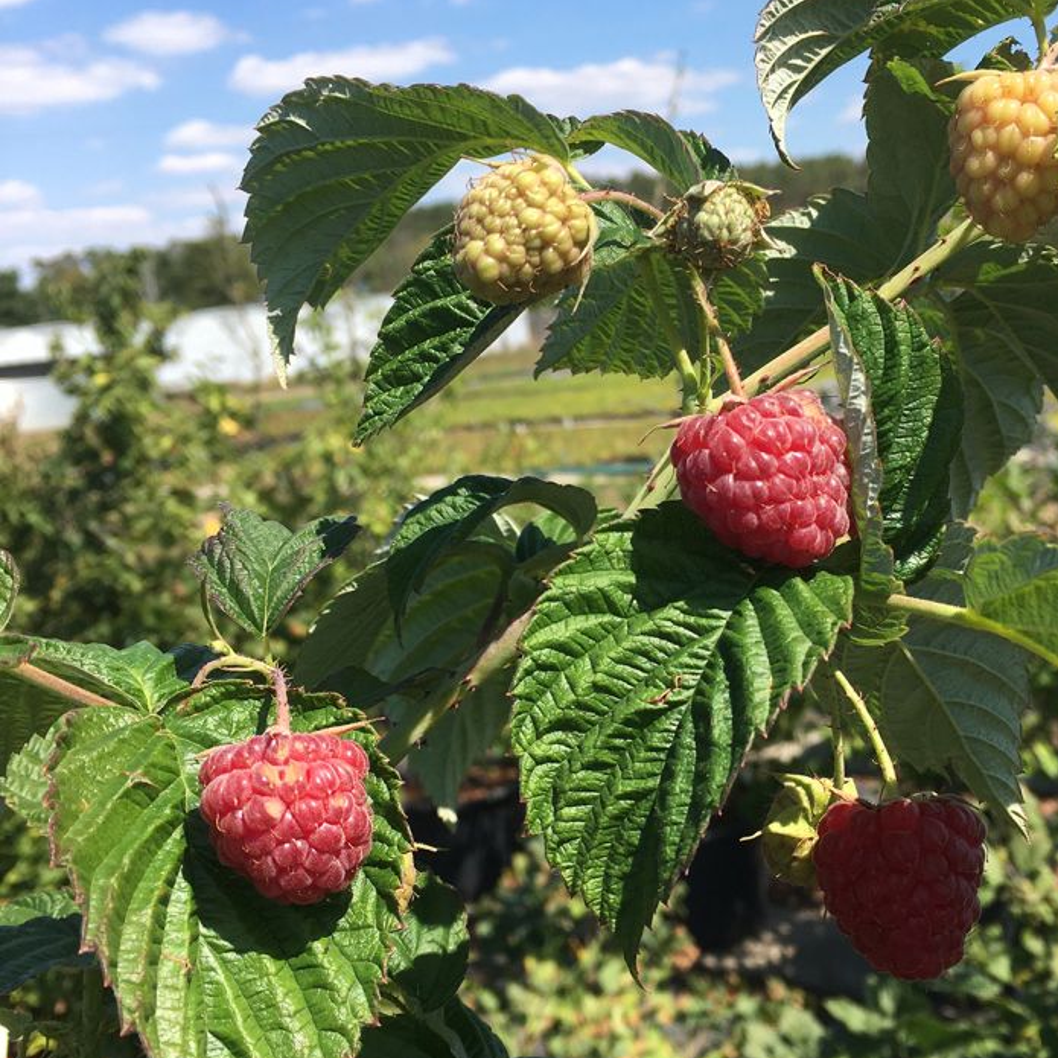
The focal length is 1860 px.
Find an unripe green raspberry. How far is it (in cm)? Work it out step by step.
Pixel: (1010, 149)
Edges: (1000, 238), (1019, 70)
Span in the image = sqrt((1019 - 1000)^2 + (238 - 70)^2) = 169 px
Actual span: about 2.0 cm
Depth = focal length * actual span / span in the image = 1860 * 2.0 / 169 = 22.0 cm
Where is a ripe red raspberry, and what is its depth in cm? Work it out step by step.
Pixel: (901, 880)
Edges: (869, 804), (938, 975)
Span in the image = sqrt((938 - 869)^2 + (975 - 804)^2) = 184 px
Actual span: about 2.5 cm
Depth = focal length * actual span / span in the image = 1860 * 2.5 / 184 = 25.3 cm
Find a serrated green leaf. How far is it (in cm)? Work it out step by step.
Pixel: (653, 701)
Edges: (576, 888), (717, 545)
Span in the image = sqrt((717 - 576)^2 + (888 - 545)^2) = 371 px
Actual span: about 4.1 cm
Depth = focal length * actual span / span in the image = 1860 * 4.1 / 371 = 20.6 cm
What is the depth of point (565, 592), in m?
0.210
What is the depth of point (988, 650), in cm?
25.3
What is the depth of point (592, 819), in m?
0.201
